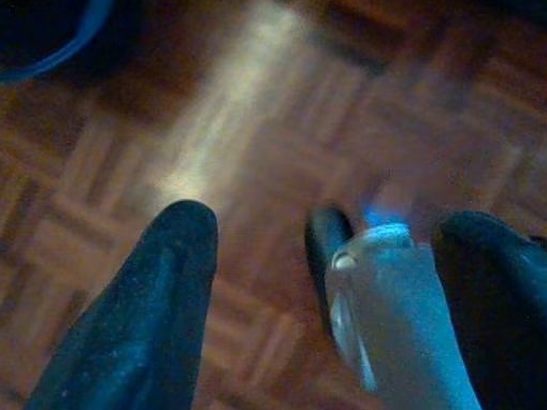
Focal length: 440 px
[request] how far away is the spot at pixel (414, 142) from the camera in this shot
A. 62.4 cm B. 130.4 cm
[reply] A
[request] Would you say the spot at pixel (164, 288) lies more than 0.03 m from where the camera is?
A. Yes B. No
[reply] A
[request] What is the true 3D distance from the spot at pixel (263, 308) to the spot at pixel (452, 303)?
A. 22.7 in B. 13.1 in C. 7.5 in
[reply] A
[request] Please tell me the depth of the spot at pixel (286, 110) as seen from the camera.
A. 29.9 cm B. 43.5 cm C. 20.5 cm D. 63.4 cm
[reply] D
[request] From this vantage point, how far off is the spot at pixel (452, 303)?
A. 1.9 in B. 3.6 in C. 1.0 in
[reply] B
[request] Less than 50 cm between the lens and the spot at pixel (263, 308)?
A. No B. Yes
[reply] A
